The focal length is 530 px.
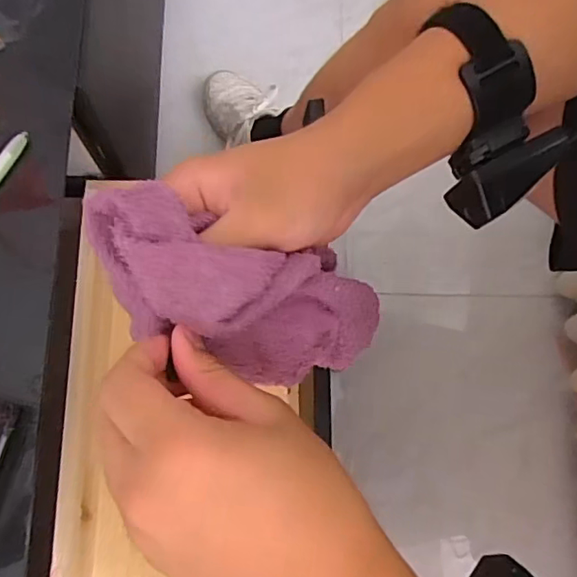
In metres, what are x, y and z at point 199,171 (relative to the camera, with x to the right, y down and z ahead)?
(-0.042, -0.055, 0.252)

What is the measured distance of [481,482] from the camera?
29.74 inches

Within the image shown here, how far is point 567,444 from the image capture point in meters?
0.755

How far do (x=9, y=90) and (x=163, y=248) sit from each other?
601mm

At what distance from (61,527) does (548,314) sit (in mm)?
709

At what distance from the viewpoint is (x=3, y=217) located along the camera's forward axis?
64.1 centimetres

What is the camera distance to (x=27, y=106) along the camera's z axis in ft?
2.267

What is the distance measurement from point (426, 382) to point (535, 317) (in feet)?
0.626

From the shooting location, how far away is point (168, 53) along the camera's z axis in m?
0.866

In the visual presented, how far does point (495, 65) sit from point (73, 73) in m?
0.617

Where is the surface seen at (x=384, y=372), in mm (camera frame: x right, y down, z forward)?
(146, 128, 793)

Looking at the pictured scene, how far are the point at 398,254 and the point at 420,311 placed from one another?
0.314ft

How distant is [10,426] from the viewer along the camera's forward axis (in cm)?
36.9

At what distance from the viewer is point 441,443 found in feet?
2.519

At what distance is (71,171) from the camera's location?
59.8 centimetres

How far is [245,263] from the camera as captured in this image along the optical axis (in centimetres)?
21.9

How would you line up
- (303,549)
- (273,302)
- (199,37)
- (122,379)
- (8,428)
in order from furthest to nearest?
(199,37) > (8,428) > (273,302) > (122,379) > (303,549)

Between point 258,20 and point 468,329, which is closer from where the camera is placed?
point 468,329

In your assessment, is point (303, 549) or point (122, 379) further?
point (122, 379)

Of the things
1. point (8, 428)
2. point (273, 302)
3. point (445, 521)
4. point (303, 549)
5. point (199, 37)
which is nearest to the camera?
point (303, 549)

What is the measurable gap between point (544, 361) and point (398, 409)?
0.226 m

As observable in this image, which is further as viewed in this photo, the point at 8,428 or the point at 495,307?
the point at 495,307

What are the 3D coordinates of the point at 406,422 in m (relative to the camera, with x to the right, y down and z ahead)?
(0.175, 0.200, 0.774)
